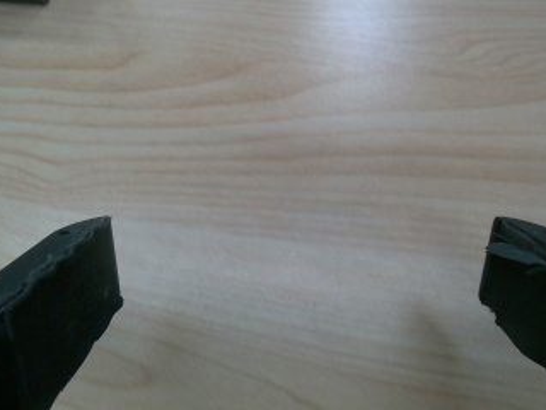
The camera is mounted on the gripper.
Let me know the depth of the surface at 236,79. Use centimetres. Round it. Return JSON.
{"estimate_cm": 16}
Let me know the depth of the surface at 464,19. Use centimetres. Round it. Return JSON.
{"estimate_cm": 18}
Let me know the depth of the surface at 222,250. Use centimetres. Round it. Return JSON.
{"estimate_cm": 12}
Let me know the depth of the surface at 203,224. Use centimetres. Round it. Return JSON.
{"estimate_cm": 13}
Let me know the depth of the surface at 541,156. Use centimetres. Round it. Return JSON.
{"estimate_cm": 14}
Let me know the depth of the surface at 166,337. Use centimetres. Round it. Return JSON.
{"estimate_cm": 11}
